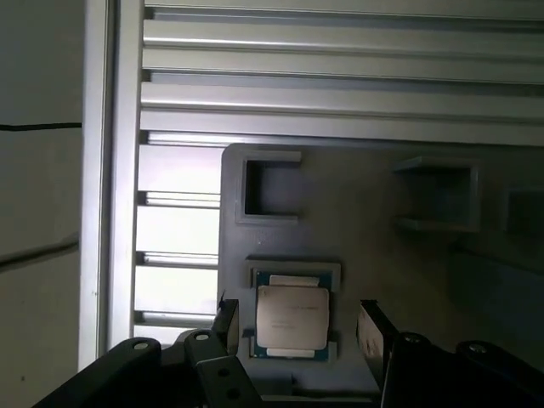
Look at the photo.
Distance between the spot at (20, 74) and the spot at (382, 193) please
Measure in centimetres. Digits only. 126.8
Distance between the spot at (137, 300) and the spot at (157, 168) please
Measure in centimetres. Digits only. 8.8
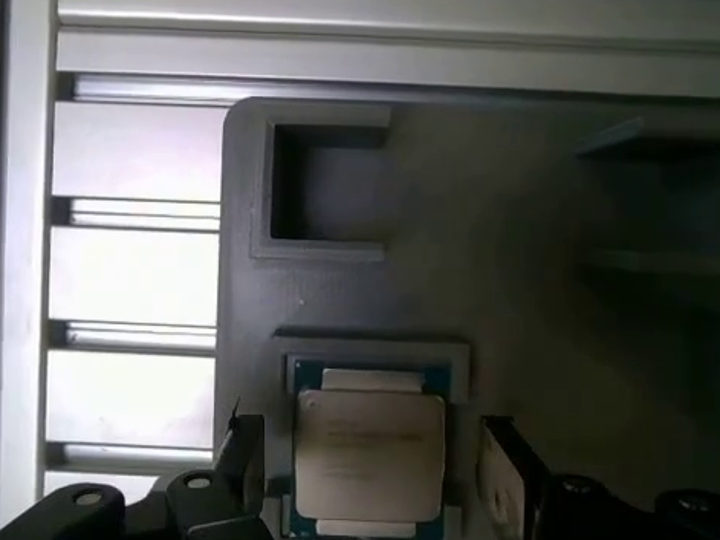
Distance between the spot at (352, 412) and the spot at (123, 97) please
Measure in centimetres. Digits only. 12.1
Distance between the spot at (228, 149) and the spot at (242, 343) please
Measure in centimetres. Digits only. 6.0
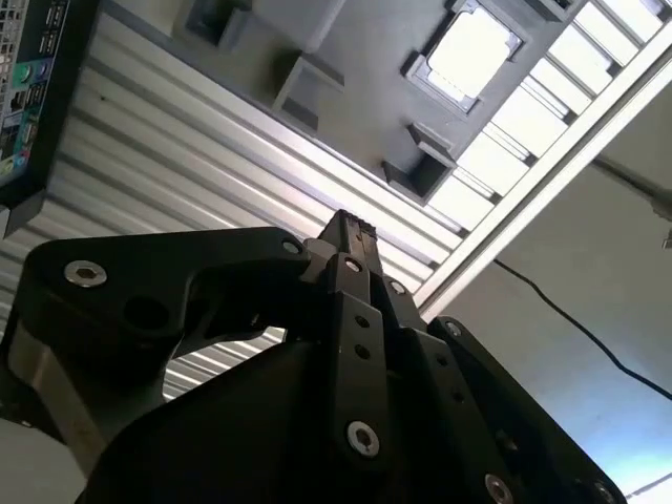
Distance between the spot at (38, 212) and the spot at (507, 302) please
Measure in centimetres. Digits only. 145.0
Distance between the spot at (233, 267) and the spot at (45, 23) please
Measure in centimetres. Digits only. 24.8
